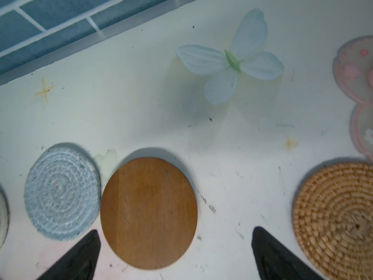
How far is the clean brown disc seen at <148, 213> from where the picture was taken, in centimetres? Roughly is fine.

17 cm

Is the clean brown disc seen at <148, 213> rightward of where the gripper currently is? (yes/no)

no

